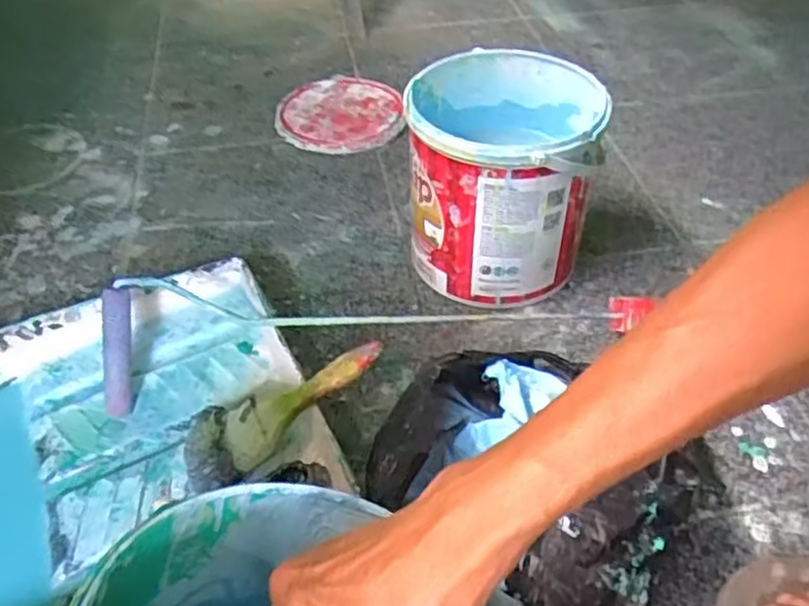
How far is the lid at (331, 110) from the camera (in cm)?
98.7
